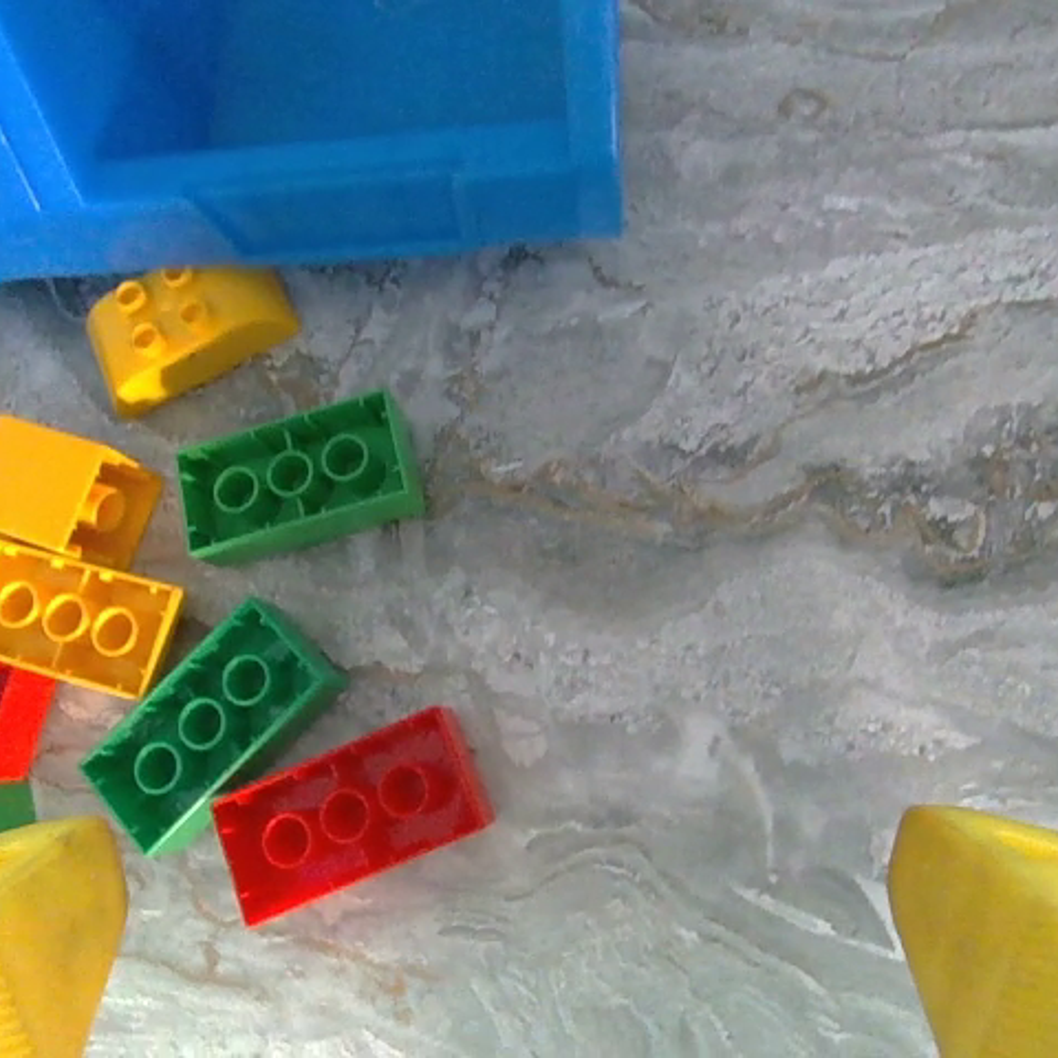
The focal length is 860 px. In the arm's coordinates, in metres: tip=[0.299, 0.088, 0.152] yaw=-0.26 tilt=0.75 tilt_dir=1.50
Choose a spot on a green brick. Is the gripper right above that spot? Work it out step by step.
Green brick: pixel (208, 724)
Where the gripper would land: (598, 814)
Error right in the picture ≈ -0.101 m
Error up in the picture ≈ 0.025 m
Picture right, in the arm's axes = (cos(yaw), sin(yaw)) = (cos(-0.26), sin(-0.26)) = (0.966, -0.257)
Picture up, in the arm's axes = (-sin(yaw), cos(yaw)) = (0.257, 0.966)
Move = error right × picture right + error up × picture up = -0.101 × (0.966, -0.257) + 0.025 × (0.257, 0.966) = (-0.091, 0.050) m
Goal = tip + move = (0.299, 0.088) + (-0.091, 0.050) = (0.208, 0.138) m
Distance to move = √((-0.091)² + 0.050²) = 0.104 m
Lined up (within 0.02 m)? 0.104 ≥ 0.02, so no
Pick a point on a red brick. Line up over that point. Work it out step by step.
Red brick: pixel (353, 812)
Where the gripper would land: (598, 814)
Error right in the picture ≈ -0.060 m
Error up in the picture ≈ 0.003 m
Picture right, in the arm's axes = (cos(yaw), sin(yaw)) = (cos(-0.26), sin(-0.26)) = (0.966, -0.257)
Picture up, in the arm's axes = (-sin(yaw), cos(yaw)) = (0.257, 0.966)
Move = error right × picture right + error up × picture up = -0.060 × (0.966, -0.257) + 0.003 × (0.257, 0.966) = (-0.057, 0.018) m
Goal = tip + move = (0.299, 0.088) + (-0.057, 0.018) = (0.242, 0.106) m
Distance to move = √((-0.057)² + 0.018²) = 0.060 m
Lined up already (within 0.02 m)? 0.060 ≥ 0.02, so no
